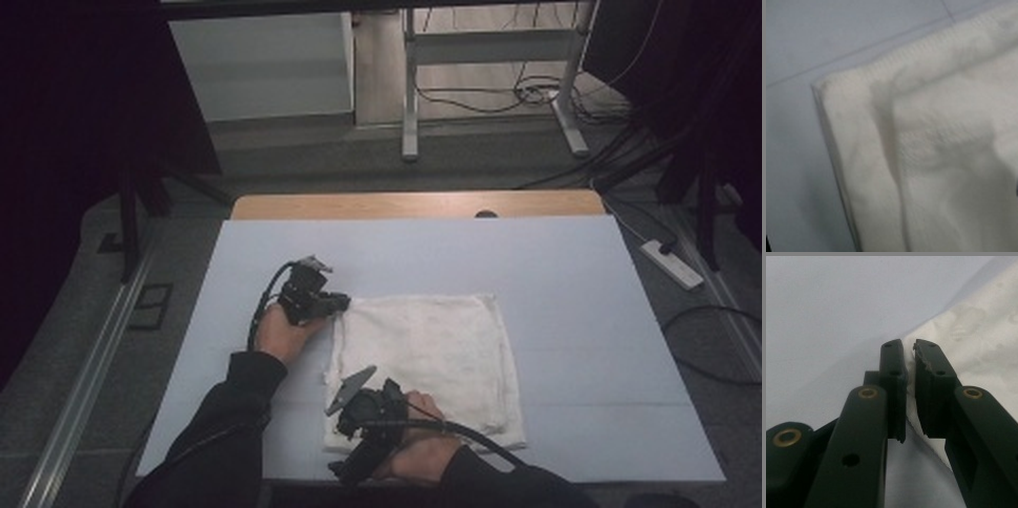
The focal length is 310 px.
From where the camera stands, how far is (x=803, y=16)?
13.9 centimetres

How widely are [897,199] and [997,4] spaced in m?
0.10

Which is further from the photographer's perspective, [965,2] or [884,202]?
[965,2]

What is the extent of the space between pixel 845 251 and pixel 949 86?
0.08 meters

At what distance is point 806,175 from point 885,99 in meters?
0.04

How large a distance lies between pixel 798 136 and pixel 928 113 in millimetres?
54

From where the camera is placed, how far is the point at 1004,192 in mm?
126

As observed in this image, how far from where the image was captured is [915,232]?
0.390 ft

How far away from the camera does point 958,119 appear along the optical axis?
0.13 m

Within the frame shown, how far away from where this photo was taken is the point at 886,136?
0.419 feet

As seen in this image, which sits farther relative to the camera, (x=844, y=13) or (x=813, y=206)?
(x=844, y=13)

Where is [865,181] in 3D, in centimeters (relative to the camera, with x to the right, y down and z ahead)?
(-1.1, 2.2, 12.2)

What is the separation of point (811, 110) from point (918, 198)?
5.5cm

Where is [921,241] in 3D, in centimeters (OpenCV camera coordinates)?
(1.0, 4.2, 11.8)

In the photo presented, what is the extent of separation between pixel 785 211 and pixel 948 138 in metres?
0.07

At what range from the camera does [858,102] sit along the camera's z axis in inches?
5.10

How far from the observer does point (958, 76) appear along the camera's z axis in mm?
135

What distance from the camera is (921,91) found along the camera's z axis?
133 millimetres

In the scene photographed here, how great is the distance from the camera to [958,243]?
11.9 centimetres

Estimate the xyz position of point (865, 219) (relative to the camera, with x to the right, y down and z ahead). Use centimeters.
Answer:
(-1.0, 3.6, 11.9)
